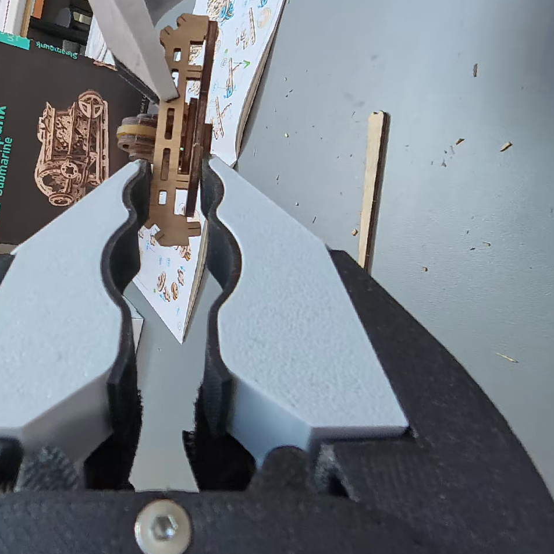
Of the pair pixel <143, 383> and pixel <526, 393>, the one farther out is pixel <143, 383>.
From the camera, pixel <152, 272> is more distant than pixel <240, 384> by 34.3 cm.
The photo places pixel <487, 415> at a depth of 7.7 cm.
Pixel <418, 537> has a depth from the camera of 5.9 cm.
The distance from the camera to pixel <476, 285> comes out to 21.0 cm.
